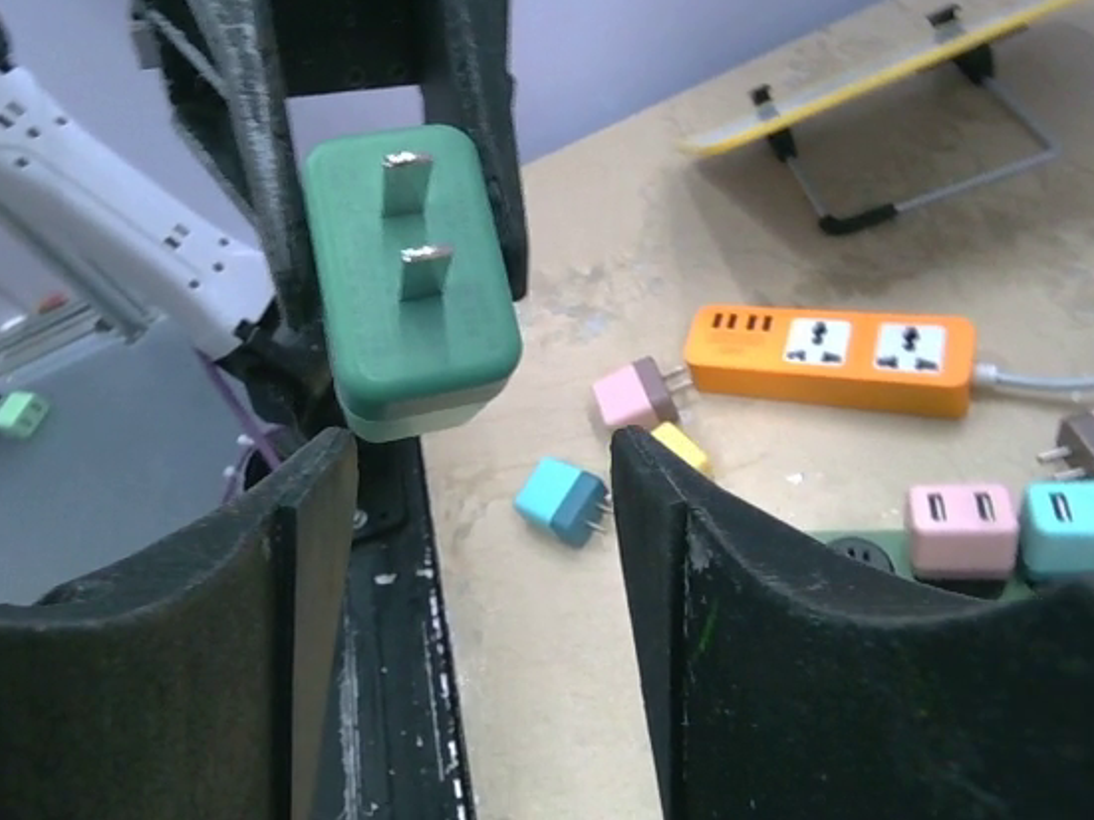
Q1. Which one would be bigger if you held them side by side, the seated green adapter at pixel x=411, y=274 or the orange power strip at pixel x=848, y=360?
A: the orange power strip
B: the seated green adapter
A1. A

Q2. Keeping the camera still, which direction would the orange power strip have to move to be centred left-to-right in the image? Select left or right.
A: right
B: left
A2. B

Q3. Using the orange power strip as the anchor, say whether the plug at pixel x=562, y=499 is right or left of it in the image.
A: right
B: left
A3. B

Q4. For the seated green adapter to reach the plug, which depth direction relative to the camera is needed: farther or closer?
A: closer
B: farther
A4. B

Q5. Which side of the image would the seated green adapter move toward on its way to the orange power strip, the left or the right?
A: right
B: left
A5. A

Q6. Estimate the width of the plug: is it below 3 centimetres?
A: Yes
B: No
A6. B

Q7. Looking at the seated green adapter, would the orange power strip have to come closer to the camera or go farther from it to end up there?
A: farther
B: closer
A7. B

